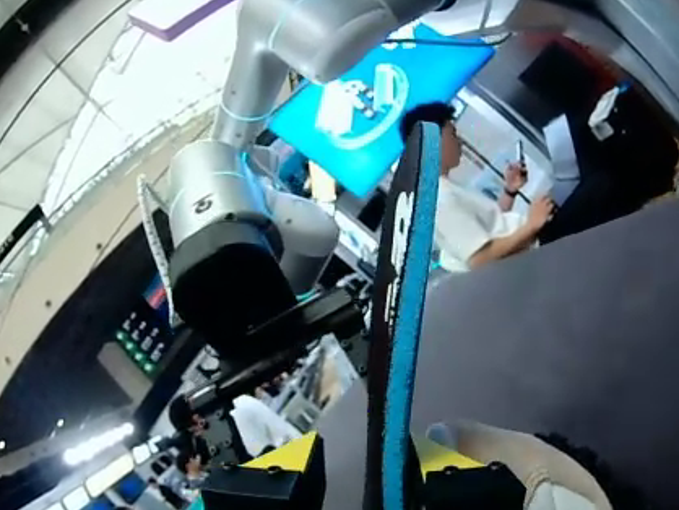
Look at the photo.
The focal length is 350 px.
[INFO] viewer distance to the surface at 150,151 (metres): 4.74
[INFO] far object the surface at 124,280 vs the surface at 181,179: surface at 124,280
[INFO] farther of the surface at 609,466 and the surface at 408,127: surface at 408,127
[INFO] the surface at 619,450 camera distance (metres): 0.12
